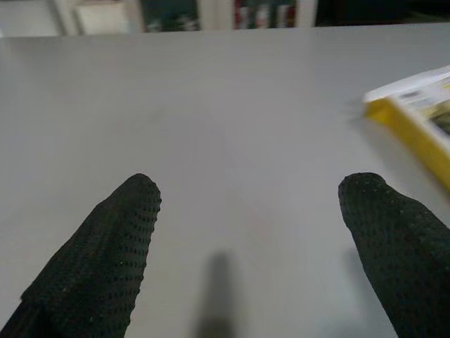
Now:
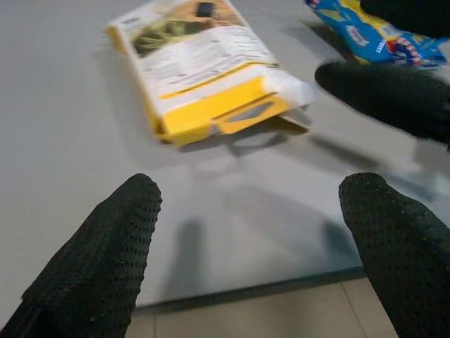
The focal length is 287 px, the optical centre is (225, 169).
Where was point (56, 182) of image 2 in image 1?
[232, 241]
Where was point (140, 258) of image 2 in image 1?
on the gripper
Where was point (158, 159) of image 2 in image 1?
[331, 232]
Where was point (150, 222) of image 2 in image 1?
on the gripper
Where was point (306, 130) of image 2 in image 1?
out of view
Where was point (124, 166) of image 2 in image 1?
[296, 234]
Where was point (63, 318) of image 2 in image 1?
on the gripper
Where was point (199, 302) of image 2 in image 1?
out of view
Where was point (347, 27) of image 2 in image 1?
out of view
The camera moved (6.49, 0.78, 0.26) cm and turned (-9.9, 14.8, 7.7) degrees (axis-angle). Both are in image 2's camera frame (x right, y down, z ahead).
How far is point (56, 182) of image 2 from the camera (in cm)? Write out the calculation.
In image 1: (232, 241)
Lens distortion: small
Without the rotation = (232, 241) rotated by (9.9, -14.8, -7.7) degrees = (164, 194)
Disparity in x = 164 - 56 = 108 px
Pixels from centre = 164 - 225 = -61 px
Depth = (focal length × move right - pixels from centre × move ahead) / disparity = (287 × 6.49 - (-61) × 0.26) / 108 = (1862.63 - (-15.86)) / 108 = 1878.49 / 108 = 17.4 cm
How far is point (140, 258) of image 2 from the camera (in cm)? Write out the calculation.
In image 1: it moves with the camera, so can't triangulate
Depth by eye ≈ 8.0 cm
